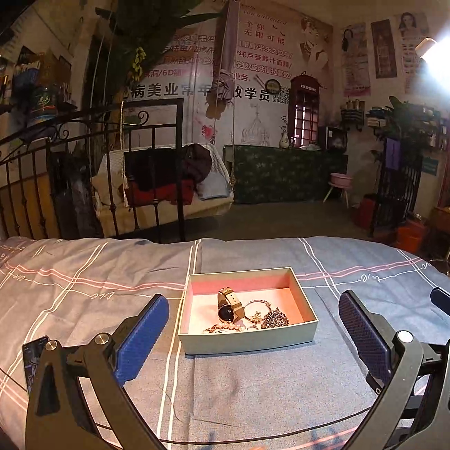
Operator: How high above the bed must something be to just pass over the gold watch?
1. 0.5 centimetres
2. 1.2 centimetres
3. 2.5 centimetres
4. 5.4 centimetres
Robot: 4
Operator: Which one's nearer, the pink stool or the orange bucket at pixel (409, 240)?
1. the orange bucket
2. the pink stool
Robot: 1
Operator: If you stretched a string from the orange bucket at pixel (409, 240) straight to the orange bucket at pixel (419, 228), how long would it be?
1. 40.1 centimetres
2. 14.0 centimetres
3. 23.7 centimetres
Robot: 3
